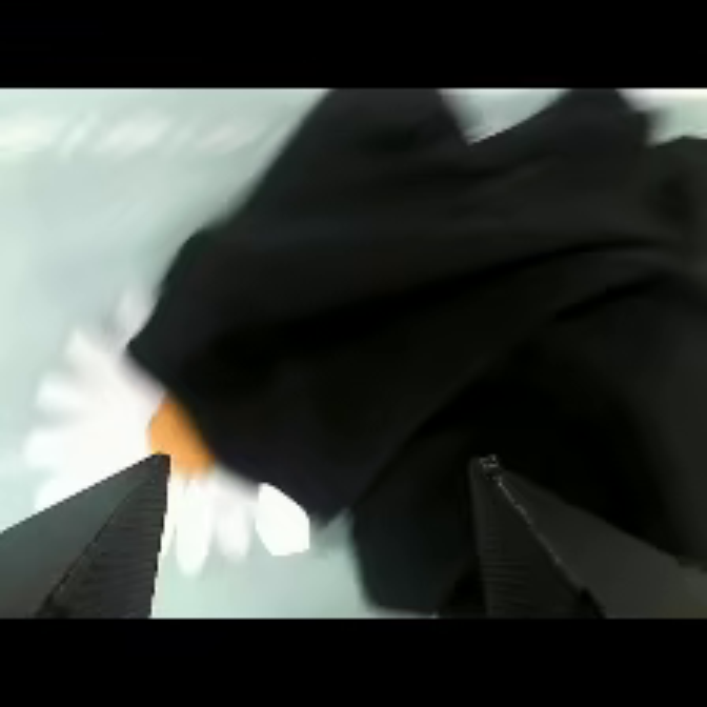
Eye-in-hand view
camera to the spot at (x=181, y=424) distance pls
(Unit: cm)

28.2 cm or so.

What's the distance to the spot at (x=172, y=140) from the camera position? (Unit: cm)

25.5 cm.

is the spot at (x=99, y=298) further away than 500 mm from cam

no

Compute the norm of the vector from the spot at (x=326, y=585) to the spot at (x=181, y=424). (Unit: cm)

I get 10.9 cm.

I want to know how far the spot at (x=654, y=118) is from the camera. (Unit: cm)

The depth is 34.7 cm.

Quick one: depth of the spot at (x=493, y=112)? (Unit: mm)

That's 312 mm.

